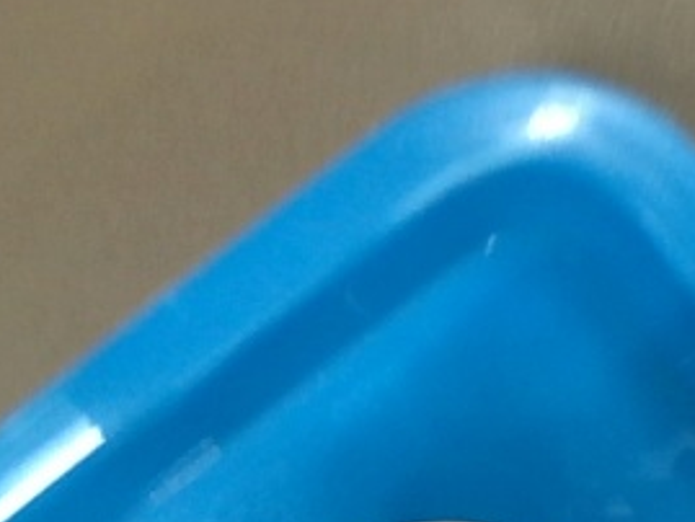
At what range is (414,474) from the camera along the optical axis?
187 mm

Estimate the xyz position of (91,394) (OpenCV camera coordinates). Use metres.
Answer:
(-0.040, 0.021, 0.164)

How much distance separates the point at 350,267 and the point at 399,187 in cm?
1.5

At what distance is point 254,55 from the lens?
7.66 inches

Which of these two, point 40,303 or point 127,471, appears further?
point 40,303

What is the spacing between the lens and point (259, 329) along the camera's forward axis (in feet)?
0.530

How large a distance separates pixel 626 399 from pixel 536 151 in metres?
0.054

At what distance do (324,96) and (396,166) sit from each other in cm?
4.0

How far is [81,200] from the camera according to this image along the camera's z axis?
7.86 inches

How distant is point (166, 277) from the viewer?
0.197 metres

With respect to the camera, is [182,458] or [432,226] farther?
[182,458]

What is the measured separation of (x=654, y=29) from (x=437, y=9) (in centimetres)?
4.0

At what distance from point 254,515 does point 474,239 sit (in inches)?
2.66

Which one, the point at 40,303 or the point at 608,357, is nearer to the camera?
the point at 608,357

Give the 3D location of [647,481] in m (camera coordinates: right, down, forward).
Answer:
(0.056, 0.041, 0.180)

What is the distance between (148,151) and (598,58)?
86 millimetres

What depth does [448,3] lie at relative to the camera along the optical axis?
0.620 ft

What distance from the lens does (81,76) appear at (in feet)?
0.655

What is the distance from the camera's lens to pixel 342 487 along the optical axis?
0.619 ft

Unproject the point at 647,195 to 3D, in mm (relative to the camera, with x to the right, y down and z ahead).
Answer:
(47, -10, 154)

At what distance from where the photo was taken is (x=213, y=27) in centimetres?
19.6
